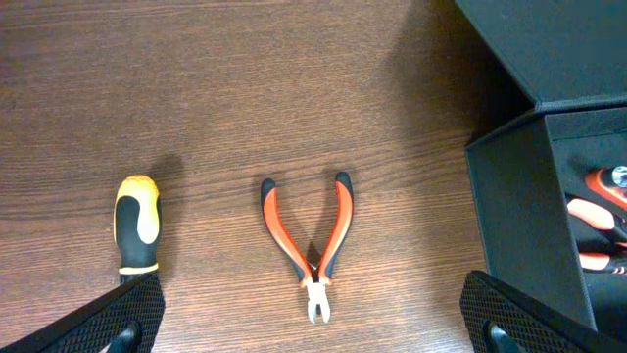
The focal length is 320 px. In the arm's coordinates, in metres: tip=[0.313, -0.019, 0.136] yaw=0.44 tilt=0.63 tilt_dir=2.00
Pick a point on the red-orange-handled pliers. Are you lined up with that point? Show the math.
Red-orange-handled pliers: at (314, 277)
Where the gripper would land if lowered vertically: (311, 255)
Error right in the image ~ 0.003 m
Error up in the image ~ -0.015 m
Image right, in the arm's axes = (cos(yaw), sin(yaw)) = (cos(0.44), sin(0.44)) = (0.905, 0.426)
Image up, in the arm's axes = (-sin(yaw), cos(yaw)) = (-0.426, 0.905)
Move = error right * image right + error up * image up = 0.003 * (0.905, 0.426) + (-0.015) * (-0.426, 0.905) = (0.009, -0.012) m
New position = tip + move = (0.313, -0.019) + (0.009, -0.012) = (0.322, -0.031) m
Length of the move = sqrt(0.009**2 + (-0.012)**2) = 0.015 m
Lined up (within 0.02 m)? 0.015 < 0.02, so yes
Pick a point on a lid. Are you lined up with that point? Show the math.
Lid: at (555, 39)
Where the gripper would land if lowered vertically: (311, 255)
Error right in the image ~ 0.161 m
Error up in the image ~ 0.145 m
Image right, in the arm's axes = (cos(yaw), sin(yaw)) = (cos(0.44), sin(0.44)) = (0.905, 0.426)
Image up, in the arm's axes = (-sin(yaw), cos(yaw)) = (-0.426, 0.905)
Move = error right * image right + error up * image up = 0.161 * (0.905, 0.426) + 0.145 * (-0.426, 0.905) = (0.084, 0.200) m
New position = tip + move = (0.313, -0.019) + (0.084, 0.200) = (0.397, 0.181) m
Length of the move = sqrt(0.084**2 + 0.200**2) = 0.217 m
Lined up (within 0.02 m)? 0.217 >= 0.02, so no
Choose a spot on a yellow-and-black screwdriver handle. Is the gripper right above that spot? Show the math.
Yellow-and-black screwdriver handle: at (138, 206)
Where the gripper would land if lowered vertically: (311, 255)
Error right in the image ~ -0.115 m
Error up in the image ~ 0.033 m
Image right, in the arm's axes = (cos(yaw), sin(yaw)) = (cos(0.44), sin(0.44)) = (0.905, 0.426)
Image up, in the arm's axes = (-sin(yaw), cos(yaw)) = (-0.426, 0.905)
Move = error right * image right + error up * image up = -0.115 * (0.905, 0.426) + 0.033 * (-0.426, 0.905) = (-0.118, -0.019) m
New position = tip + move = (0.313, -0.019) + (-0.118, -0.019) = (0.195, -0.038) m
Length of the move = sqrt((-0.118)**2 + (-0.019)**2) = 0.120 m
Lined up (within 0.02 m)? 0.120 >= 0.02, so no
